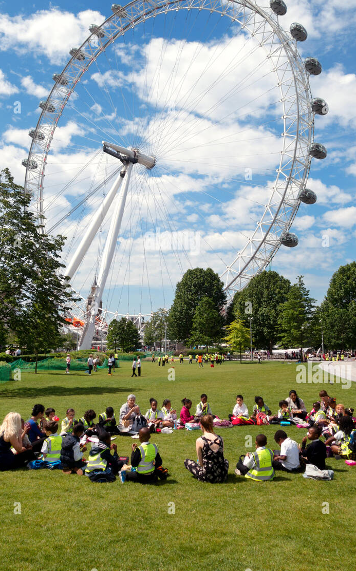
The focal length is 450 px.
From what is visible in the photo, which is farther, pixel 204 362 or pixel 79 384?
pixel 204 362

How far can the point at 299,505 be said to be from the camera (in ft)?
24.0

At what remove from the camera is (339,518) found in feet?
22.1

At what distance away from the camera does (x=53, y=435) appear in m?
9.68

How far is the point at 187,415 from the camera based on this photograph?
14307mm

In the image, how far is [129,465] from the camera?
29.4 ft

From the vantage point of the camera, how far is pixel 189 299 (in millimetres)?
79290

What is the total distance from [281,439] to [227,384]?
16.3 metres

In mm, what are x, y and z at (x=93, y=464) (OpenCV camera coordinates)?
(-1652, 3490, 8810)

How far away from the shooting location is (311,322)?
5189 cm

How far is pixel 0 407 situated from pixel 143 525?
510 inches

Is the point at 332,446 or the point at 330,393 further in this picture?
the point at 330,393

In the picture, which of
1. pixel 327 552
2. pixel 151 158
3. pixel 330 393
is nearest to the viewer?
pixel 327 552

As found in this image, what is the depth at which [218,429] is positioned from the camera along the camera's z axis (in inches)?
536

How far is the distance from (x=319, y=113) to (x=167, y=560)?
145 ft

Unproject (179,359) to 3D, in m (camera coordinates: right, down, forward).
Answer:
(0.21, 10.52, 64.21)

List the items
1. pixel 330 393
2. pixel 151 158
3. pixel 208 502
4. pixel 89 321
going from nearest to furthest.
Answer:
pixel 208 502
pixel 330 393
pixel 151 158
pixel 89 321

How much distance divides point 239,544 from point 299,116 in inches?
1726

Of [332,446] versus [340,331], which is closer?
[332,446]

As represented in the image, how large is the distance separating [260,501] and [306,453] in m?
2.11

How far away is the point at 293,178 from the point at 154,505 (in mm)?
42254

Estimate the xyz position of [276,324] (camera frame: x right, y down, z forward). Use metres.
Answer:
(14.26, 5.58, 64.89)

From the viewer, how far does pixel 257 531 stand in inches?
245
